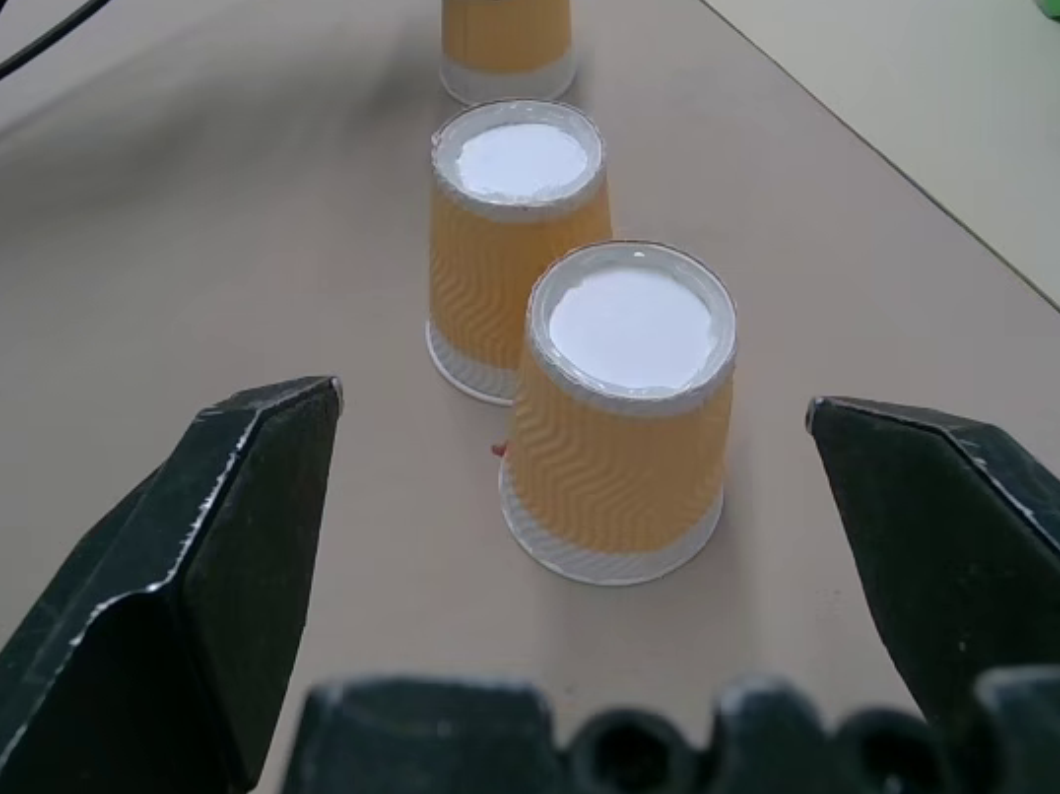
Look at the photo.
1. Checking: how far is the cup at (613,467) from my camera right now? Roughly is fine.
199 mm.
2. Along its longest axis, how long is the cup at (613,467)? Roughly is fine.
103 mm.
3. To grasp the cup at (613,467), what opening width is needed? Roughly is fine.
57 mm.
